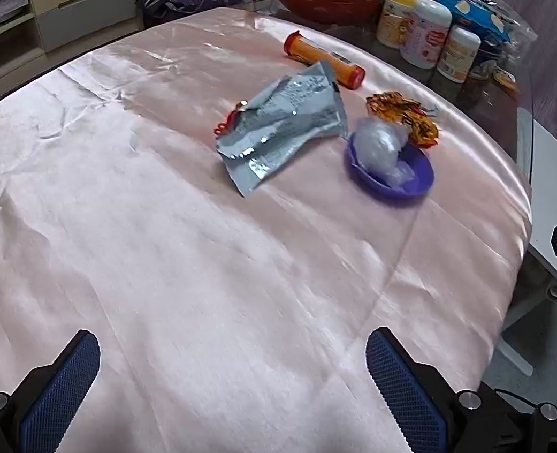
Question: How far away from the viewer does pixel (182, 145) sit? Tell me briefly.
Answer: Roughly 250 mm from the viewpoint.

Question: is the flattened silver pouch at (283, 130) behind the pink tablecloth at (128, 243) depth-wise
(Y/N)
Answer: Y

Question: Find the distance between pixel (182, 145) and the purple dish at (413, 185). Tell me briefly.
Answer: Straight line: 191 mm.

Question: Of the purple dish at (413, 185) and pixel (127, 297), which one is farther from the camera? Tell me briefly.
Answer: I'd go with the purple dish at (413, 185).

